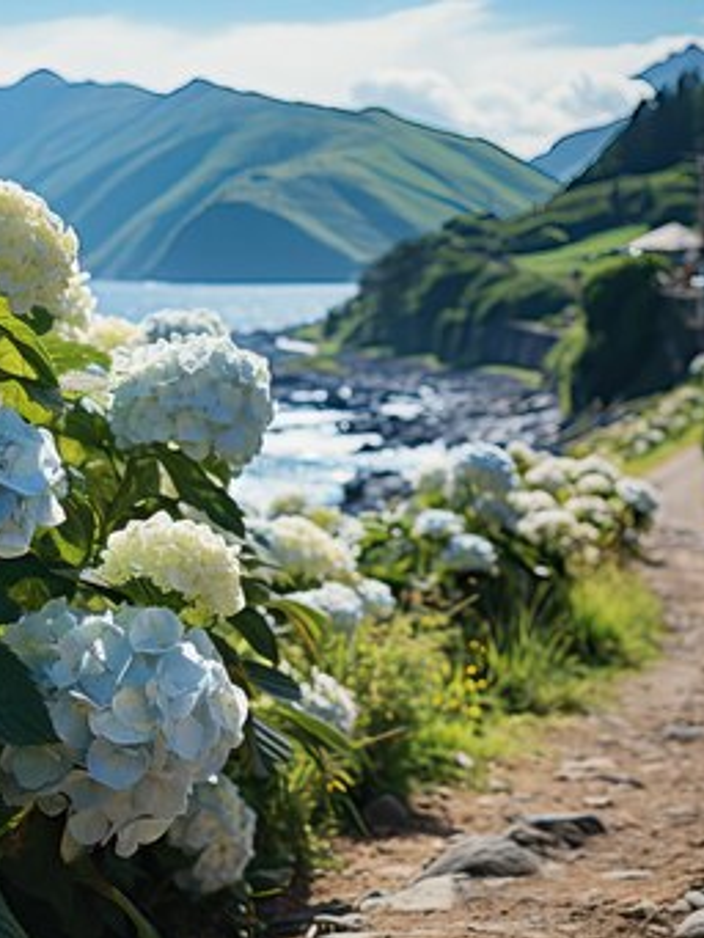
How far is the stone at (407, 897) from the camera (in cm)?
346.7
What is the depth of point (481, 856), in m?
3.742
